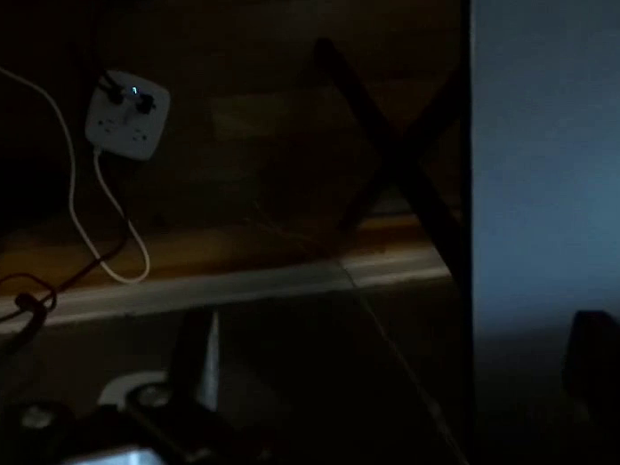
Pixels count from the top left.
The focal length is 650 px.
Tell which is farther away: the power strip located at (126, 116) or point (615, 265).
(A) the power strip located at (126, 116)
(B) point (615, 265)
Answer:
A
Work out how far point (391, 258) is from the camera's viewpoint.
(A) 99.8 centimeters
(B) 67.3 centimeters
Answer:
A
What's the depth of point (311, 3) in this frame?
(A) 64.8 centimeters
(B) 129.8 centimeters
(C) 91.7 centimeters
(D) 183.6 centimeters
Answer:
C
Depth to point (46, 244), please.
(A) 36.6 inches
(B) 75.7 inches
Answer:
A
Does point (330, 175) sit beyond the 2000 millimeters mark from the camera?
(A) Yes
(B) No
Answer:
B
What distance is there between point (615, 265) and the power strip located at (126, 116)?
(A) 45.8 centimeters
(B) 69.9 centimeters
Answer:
B
